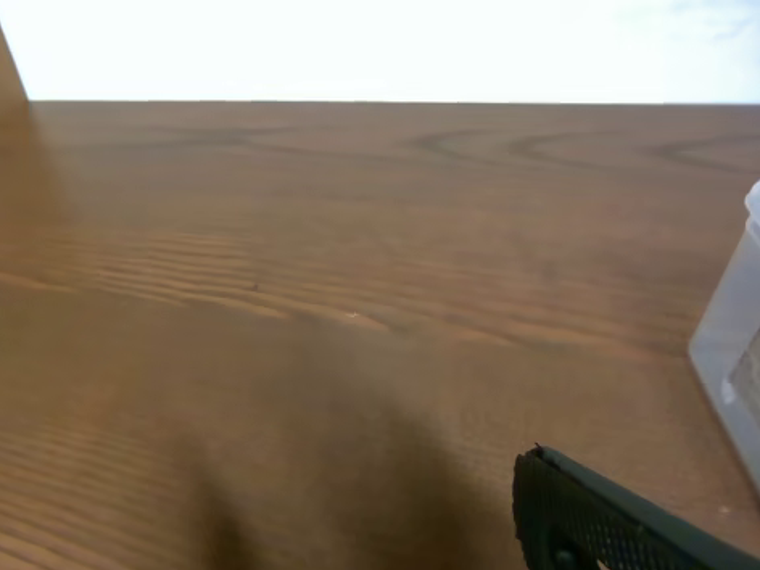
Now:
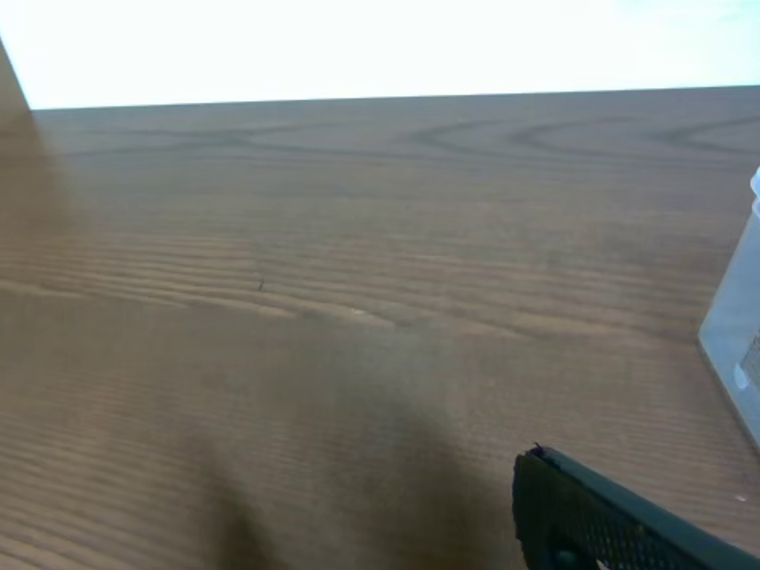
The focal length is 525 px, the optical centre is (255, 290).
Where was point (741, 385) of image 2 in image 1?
[728, 399]
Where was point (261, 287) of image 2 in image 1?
[257, 287]
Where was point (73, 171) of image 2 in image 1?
[70, 164]
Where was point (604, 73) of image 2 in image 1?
[602, 87]
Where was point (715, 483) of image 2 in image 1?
[700, 496]
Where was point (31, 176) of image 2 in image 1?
[28, 167]
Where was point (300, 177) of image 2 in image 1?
[298, 179]
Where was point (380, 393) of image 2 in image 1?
[373, 397]
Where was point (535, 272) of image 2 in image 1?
[529, 282]
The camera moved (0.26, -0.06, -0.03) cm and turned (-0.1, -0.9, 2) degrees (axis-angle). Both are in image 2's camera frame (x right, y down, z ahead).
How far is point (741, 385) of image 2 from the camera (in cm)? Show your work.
Same point in image 1: (728, 399)
Lens distortion: small
With the camera's turn undone = (728, 399) rotated by (0.1, 0.9, -2) degrees = (747, 383)
Shift in x = 747 - 741 = 6 px, too small to triangulate
Depth ~ 24.6 cm
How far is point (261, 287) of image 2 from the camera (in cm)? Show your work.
Same point in image 1: (257, 287)
Lens distortion: small
With the camera's turn undone = (257, 287) rotated by (0.1, 0.9, -2) degrees = (265, 286)
Shift in x = 265 - 261 = 4 px, too small to triangulate
Depth ~ 36.5 cm
